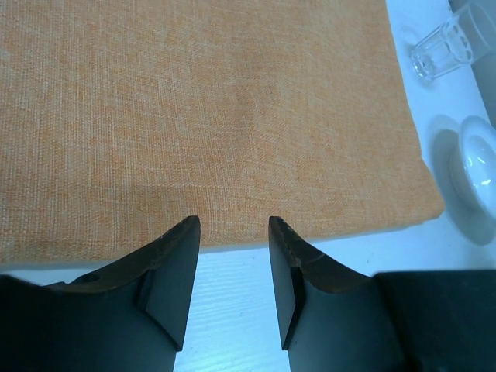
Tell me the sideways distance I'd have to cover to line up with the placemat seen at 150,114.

left: 6.4 cm

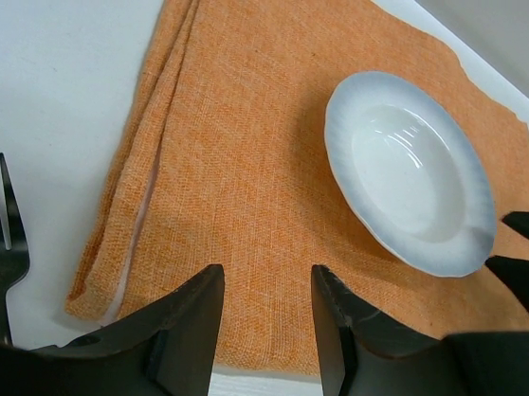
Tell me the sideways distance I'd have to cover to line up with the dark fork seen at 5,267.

left: 12.1 cm

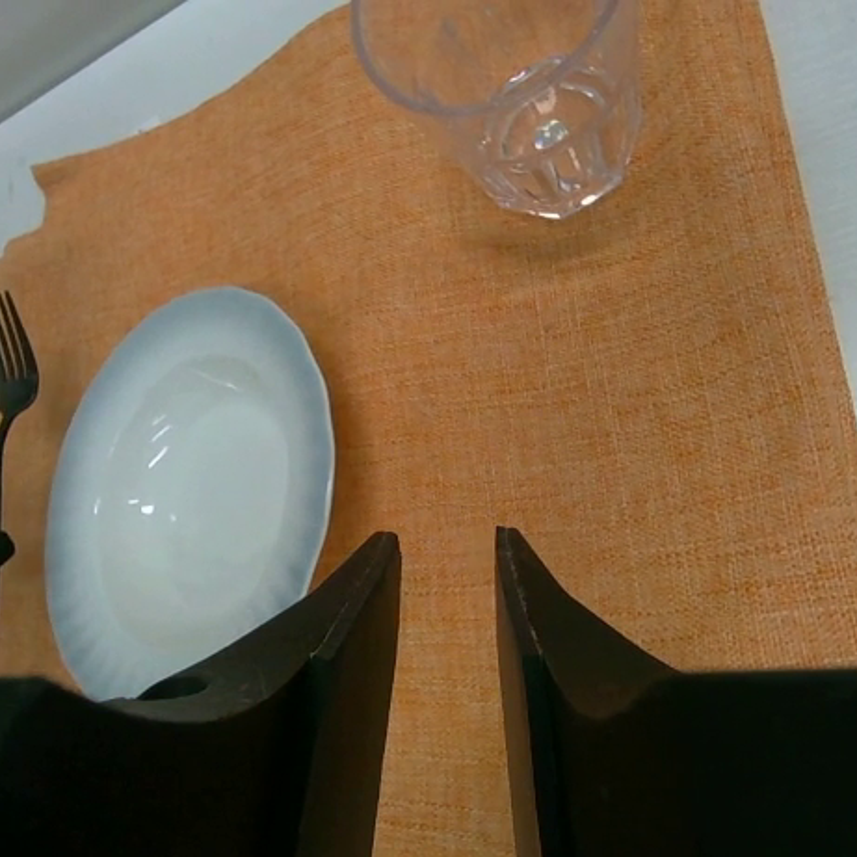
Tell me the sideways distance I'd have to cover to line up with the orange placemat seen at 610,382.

right: 5.4 cm

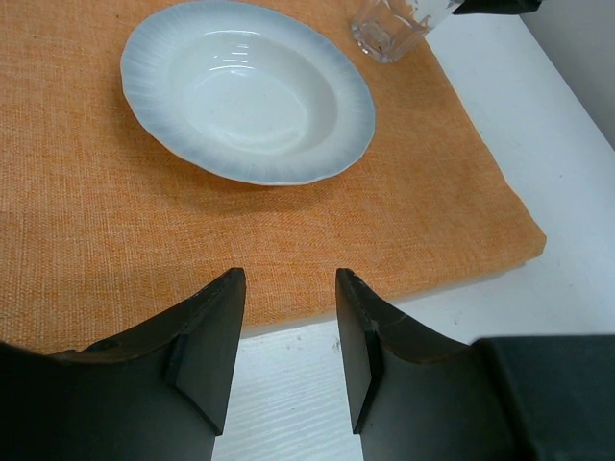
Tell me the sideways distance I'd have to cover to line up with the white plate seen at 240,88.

left: 4.8 cm

